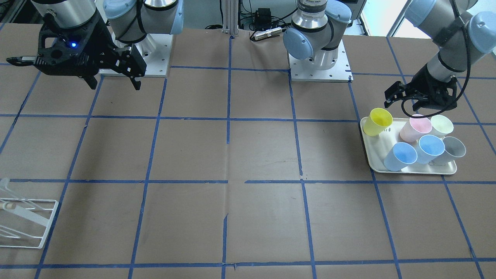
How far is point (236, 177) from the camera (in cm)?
86.1
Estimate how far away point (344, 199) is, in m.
0.842
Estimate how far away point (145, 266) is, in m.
0.721
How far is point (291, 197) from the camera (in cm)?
83.6
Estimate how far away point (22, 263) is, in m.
0.709
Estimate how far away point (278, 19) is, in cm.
221.9
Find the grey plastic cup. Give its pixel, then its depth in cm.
(453, 148), 89.4 cm
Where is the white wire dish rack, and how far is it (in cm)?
(9, 207), 61.4 cm
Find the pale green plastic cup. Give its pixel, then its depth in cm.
(441, 125), 93.9 cm
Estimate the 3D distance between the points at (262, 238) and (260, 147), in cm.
29.2
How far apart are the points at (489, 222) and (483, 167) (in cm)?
19.4
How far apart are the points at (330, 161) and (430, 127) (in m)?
0.351
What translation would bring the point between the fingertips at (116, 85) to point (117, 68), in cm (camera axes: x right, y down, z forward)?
3.7, -1.8, -6.9
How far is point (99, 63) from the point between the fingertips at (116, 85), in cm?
8.7
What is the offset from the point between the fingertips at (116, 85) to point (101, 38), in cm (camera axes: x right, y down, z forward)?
3.8, -5.1, -12.5
